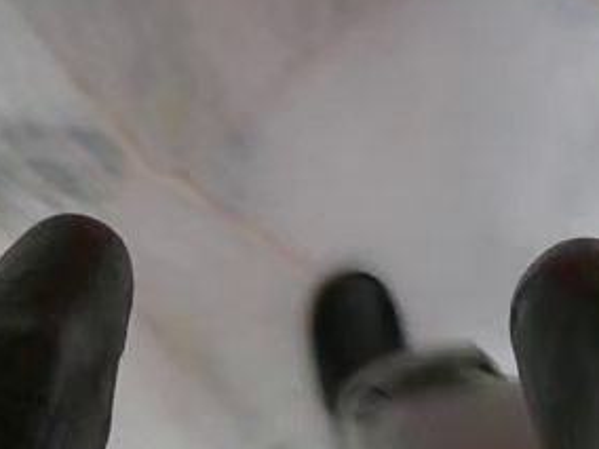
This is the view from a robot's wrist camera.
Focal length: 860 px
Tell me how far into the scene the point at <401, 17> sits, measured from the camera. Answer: 63.6 cm
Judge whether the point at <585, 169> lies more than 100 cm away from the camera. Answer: no
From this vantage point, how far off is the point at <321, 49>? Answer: 63.1 cm
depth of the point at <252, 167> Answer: 62.7 cm
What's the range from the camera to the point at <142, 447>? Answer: 62.2 cm
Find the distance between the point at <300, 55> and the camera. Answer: 62.9 cm
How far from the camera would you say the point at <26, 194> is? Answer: 61.4 cm
